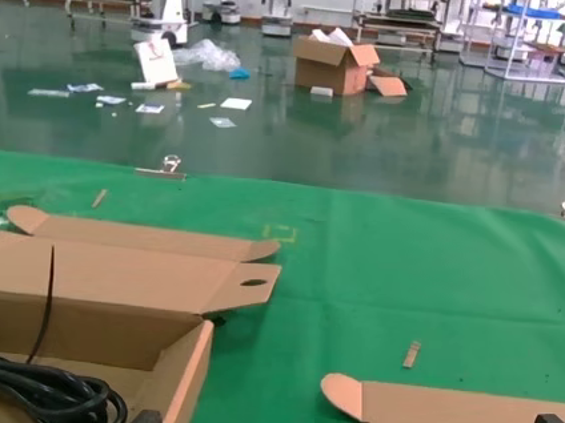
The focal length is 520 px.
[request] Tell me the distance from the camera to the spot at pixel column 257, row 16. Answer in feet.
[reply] 20 feet.
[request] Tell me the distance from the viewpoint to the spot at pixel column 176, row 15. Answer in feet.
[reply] 17 feet.
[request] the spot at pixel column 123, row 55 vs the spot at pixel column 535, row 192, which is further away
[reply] The spot at pixel column 123, row 55.
